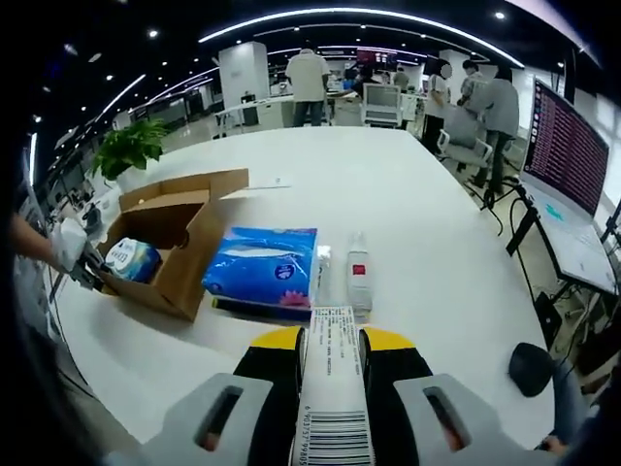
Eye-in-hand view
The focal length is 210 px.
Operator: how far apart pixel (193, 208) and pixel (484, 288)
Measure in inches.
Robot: I get 18.4 in.
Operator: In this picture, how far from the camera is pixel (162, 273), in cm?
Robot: 17.3 cm from the camera.
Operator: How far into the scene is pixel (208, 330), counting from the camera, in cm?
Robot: Depth: 21.3 cm.
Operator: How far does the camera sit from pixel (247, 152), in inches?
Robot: Its depth is about 26.5 in.
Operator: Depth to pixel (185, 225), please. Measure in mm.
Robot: It's 290 mm away.
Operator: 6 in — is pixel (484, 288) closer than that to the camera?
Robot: No.
